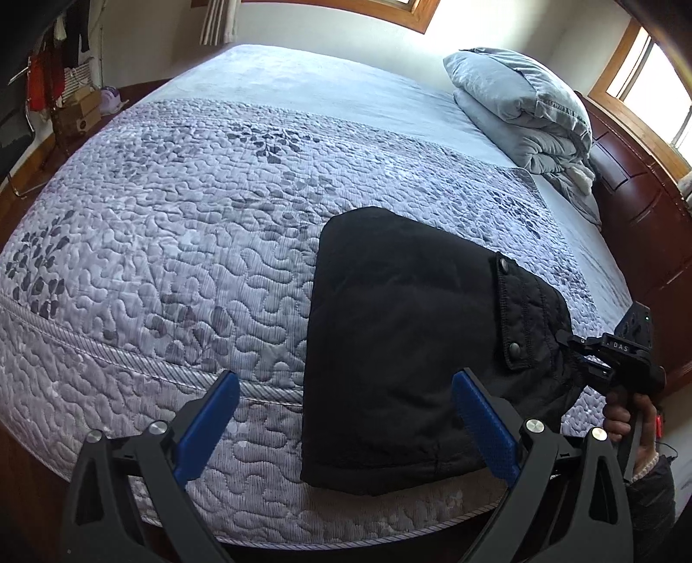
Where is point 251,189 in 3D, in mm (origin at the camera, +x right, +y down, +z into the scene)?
(-129, -144, 327)

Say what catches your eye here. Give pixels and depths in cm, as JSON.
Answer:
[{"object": "black pants", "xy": [402, 338], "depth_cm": 18.4}, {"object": "bed", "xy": [172, 242], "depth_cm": 25.2}]

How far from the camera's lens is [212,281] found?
9.62 inches

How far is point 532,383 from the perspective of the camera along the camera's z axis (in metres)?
0.204

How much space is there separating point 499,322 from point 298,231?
0.244 metres

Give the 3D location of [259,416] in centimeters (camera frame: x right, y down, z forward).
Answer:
(-7.4, 10.4, 20.3)

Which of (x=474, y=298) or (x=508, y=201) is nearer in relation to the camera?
(x=474, y=298)

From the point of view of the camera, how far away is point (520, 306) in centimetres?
22.4

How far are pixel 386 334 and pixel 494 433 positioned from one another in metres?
0.115

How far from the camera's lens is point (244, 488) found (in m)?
0.164

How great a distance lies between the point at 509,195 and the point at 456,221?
0.326 m

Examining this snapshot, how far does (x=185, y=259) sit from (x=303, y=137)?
0.353m

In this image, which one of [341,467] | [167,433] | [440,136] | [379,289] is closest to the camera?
[167,433]

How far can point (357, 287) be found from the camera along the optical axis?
8.00 inches

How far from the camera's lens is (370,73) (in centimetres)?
92.5

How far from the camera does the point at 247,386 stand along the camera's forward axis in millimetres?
212

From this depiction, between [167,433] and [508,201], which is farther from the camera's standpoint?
[508,201]

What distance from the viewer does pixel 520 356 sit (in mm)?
208
